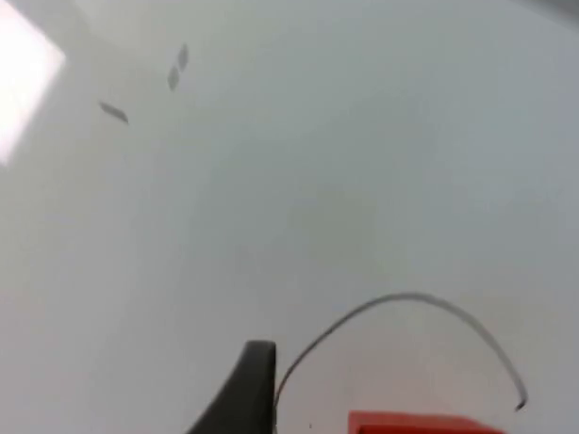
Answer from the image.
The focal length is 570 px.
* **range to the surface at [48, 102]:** 27.6 centimeters
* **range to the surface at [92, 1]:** 28.5 centimeters
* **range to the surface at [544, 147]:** 26.2 centimeters
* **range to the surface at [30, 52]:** 28.2 centimeters
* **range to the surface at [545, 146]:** 26.2 centimeters
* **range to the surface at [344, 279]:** 25.3 centimeters
